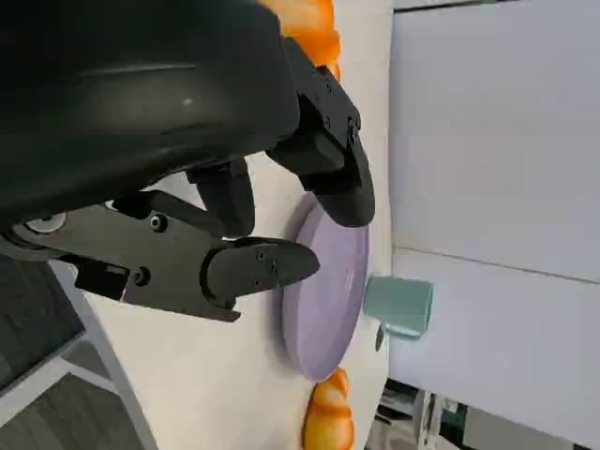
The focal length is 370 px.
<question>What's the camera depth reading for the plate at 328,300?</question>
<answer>434mm.</answer>
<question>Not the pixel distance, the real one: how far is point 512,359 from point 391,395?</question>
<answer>1131mm.</answer>
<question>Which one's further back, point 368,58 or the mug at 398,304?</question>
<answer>The mug at 398,304.</answer>
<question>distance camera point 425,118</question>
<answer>589mm.</answer>
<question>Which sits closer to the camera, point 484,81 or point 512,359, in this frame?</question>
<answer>Point 484,81.</answer>
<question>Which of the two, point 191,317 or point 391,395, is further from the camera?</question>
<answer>Point 391,395.</answer>
